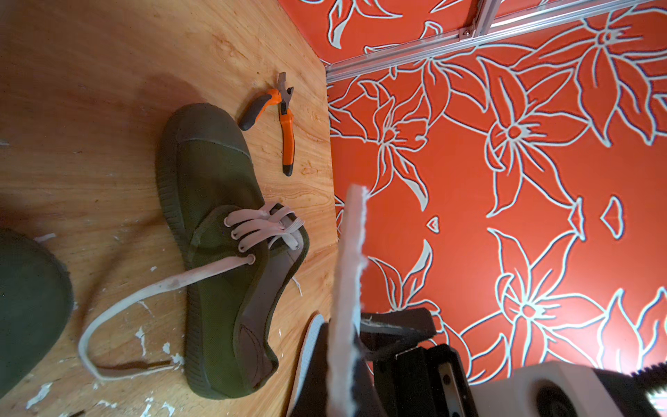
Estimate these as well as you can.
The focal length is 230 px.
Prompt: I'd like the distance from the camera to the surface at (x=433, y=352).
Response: about 19.8 centimeters

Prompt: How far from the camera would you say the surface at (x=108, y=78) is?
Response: about 17.5 centimeters

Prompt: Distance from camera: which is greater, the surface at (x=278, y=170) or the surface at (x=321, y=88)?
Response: the surface at (x=321, y=88)

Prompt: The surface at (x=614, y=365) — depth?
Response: about 51.1 centimeters

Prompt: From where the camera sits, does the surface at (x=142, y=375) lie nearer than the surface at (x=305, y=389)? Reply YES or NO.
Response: NO

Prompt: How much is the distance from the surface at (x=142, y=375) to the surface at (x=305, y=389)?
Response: about 20.2 centimeters

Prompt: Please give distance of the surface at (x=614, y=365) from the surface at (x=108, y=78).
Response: about 95.0 centimeters

